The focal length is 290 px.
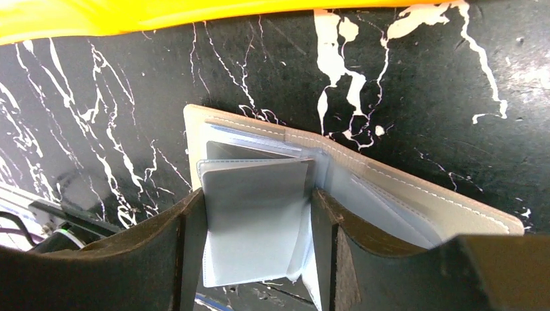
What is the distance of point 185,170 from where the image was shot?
0.199 m

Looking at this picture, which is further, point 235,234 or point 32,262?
point 235,234

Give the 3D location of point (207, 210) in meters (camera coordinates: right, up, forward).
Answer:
(-0.032, -0.026, 0.134)

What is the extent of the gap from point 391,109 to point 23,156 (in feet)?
1.247

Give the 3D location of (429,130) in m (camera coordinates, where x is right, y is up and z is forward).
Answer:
(0.062, 0.010, 0.116)

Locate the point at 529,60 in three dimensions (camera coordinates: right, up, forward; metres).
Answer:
(0.081, 0.030, 0.092)

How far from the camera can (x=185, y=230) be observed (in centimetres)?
10.3

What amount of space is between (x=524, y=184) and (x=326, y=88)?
85 millimetres

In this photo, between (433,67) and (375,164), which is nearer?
(433,67)

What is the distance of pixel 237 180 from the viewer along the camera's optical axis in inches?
5.09

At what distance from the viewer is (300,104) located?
13.5 cm

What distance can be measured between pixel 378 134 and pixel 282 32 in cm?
6.0

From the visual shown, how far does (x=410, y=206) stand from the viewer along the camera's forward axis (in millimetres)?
129

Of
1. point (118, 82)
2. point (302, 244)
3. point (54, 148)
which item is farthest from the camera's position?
point (54, 148)

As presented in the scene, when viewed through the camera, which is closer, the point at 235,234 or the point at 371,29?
the point at 371,29

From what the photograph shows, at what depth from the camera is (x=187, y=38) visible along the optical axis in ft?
0.474

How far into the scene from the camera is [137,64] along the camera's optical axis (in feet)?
0.553

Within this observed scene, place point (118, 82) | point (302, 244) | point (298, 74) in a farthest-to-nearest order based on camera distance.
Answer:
point (118, 82), point (302, 244), point (298, 74)

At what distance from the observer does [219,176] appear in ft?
0.414

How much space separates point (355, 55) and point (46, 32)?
14.4 centimetres

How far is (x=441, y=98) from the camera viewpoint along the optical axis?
0.108 m

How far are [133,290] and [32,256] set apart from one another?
29mm

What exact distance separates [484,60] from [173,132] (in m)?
0.162
